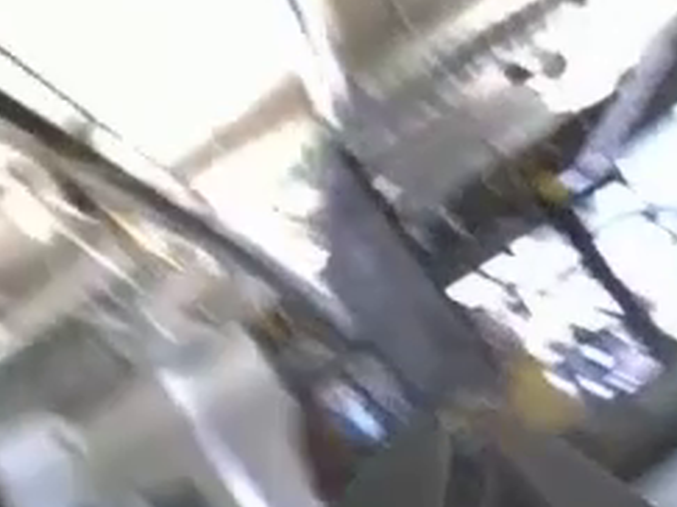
Query: Determine whether point column 617, row 171 is located at a distance greater than 800 centimetres from the camera. Answer yes or no.
Result: No
Query: Distance of point column 168, row 151 from the lens? No need to be exact. Write numbers in words.
Result: Three hundred sixty-one centimetres
Query: Estimate how far point column 232, row 402 lies from point column 617, row 171 in the physical scene. No need to be exact. Write numbers in words.
Result: Two hundred thirty-one centimetres
Query: How far does point column 168, row 327 sit from point column 369, row 29? No need to be exact. Write numbers in words.
Result: One hundred sixty-two centimetres
Query: I'm wondering how far point column 240, row 218 is from point column 168, row 151. No need to be exact. Write numbers in words.
Result: Fifty-four centimetres
Query: Depth to point column 232, row 402, please. No need to be exact. Write numbers in words.
Result: Three hundred eighty-eight centimetres
